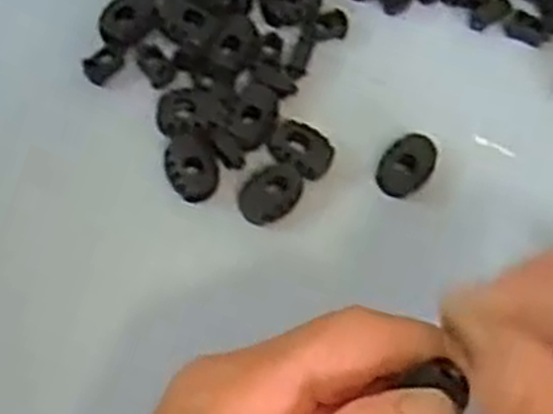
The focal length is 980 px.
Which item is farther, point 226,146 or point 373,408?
point 226,146

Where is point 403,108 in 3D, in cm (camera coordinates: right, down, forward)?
(4.4, -3.4, 34.5)

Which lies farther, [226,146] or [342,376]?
[226,146]

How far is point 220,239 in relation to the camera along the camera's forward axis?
319mm

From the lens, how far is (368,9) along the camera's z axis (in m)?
0.355

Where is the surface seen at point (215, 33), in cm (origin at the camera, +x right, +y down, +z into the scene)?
(-2.1, -5.9, 33.7)

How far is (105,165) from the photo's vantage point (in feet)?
1.083

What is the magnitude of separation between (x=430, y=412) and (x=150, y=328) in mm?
98

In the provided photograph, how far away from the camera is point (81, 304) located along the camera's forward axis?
0.311 meters

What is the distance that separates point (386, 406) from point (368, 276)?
3.16 inches

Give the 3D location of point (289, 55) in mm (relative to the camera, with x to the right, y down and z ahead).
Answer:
(4, -52, 343)

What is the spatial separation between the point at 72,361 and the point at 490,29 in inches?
7.37

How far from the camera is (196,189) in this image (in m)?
0.319

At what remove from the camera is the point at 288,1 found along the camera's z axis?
34.5 centimetres

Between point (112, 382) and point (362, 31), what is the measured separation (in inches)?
5.95

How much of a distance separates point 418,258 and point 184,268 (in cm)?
7.6

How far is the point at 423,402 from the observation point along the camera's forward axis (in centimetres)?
25.0

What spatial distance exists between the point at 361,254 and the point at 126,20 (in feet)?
0.370

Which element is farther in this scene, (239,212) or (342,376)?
(239,212)

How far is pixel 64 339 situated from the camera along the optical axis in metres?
0.307

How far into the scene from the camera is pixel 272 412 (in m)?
0.242
